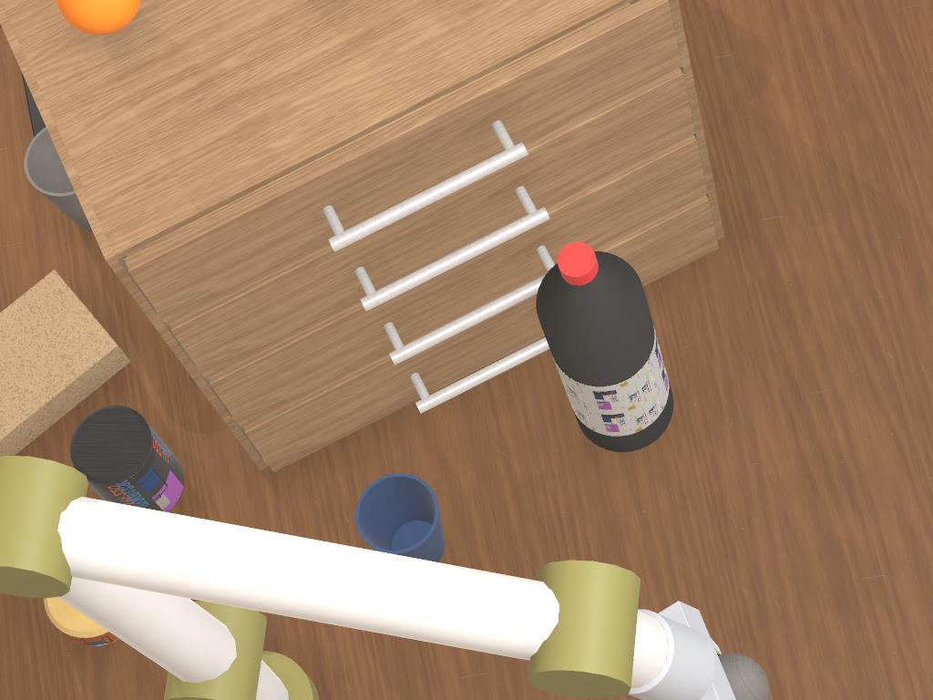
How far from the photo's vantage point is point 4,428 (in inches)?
89.62

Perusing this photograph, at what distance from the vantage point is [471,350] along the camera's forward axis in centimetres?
221.1

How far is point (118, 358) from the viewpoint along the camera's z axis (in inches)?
90.85

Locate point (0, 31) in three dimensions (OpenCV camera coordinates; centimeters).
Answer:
(-46.6, -31.8, 249.6)

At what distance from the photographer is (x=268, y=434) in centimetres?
217.7

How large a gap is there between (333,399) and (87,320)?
277mm

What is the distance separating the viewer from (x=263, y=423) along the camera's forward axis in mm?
2156

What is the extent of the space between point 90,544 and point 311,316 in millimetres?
388

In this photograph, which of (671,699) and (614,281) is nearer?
(671,699)

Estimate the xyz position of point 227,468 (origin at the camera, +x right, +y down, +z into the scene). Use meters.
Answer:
(-0.217, 0.108, 2.266)

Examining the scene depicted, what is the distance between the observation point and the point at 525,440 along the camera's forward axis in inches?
87.59

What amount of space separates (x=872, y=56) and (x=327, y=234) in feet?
2.105

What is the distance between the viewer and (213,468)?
226.8 cm

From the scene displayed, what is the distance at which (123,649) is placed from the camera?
87.24 inches

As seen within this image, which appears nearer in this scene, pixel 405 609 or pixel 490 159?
pixel 405 609

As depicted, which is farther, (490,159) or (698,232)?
(698,232)

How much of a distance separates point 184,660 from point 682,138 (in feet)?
1.918

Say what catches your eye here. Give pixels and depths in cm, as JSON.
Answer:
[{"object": "bottle", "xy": [605, 348], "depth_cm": 199.4}]
